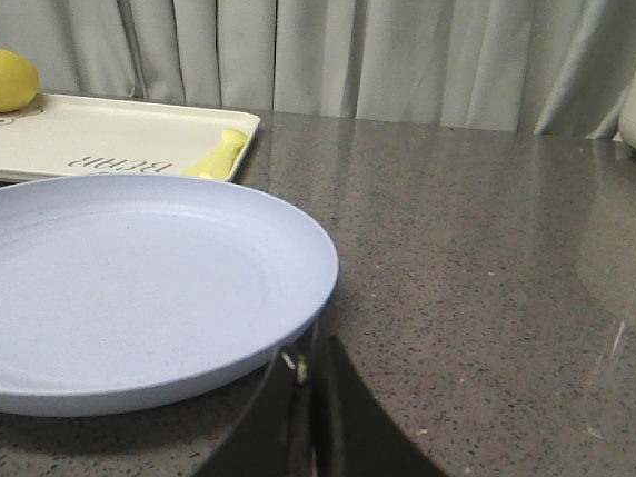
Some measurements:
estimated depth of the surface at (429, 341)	28.6 cm
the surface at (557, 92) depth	71.4 cm
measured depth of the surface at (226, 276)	31.7 cm
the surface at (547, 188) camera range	53.8 cm
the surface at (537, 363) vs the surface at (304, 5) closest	The surface at (537, 363)
